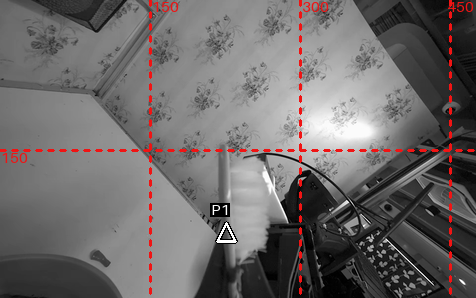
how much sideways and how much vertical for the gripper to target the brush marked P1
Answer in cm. left by 0.4; up by 2.2
